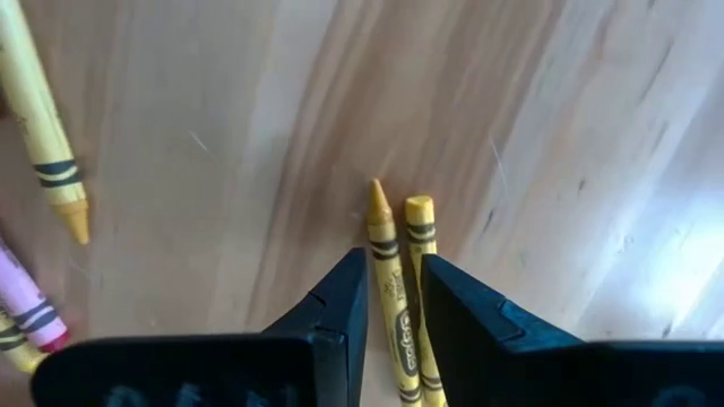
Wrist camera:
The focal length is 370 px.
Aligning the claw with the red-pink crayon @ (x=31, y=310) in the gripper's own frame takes 11 cm to the left and 1 cm down.
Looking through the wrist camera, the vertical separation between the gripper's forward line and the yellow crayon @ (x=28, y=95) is 5 cm up.
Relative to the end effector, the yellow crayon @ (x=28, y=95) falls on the left.
